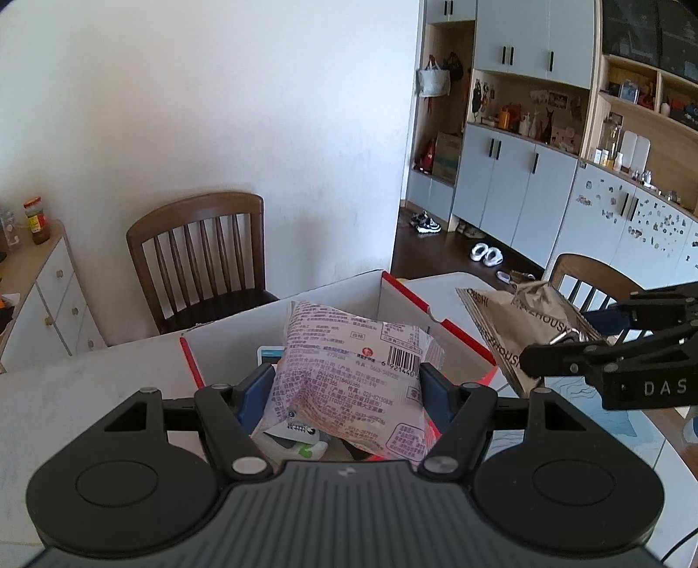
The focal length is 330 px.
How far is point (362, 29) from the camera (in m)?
0.857
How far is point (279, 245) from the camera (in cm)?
119.7
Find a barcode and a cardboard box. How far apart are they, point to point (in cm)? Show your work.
Barcode: at (403, 359), depth ≈ 13.8 cm
Cardboard box: at (447, 156), depth ≈ 252.2 cm
Offset across the image ≈ 144.3 cm
Depth offset = 252.2 - 13.8 = 238.4 cm
Straight-line distance = sqrt(offset across the image^2 + depth offset^2) = sqrt(144.3^2 + 238.4^2) = 278.7 cm
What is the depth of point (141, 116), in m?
0.721
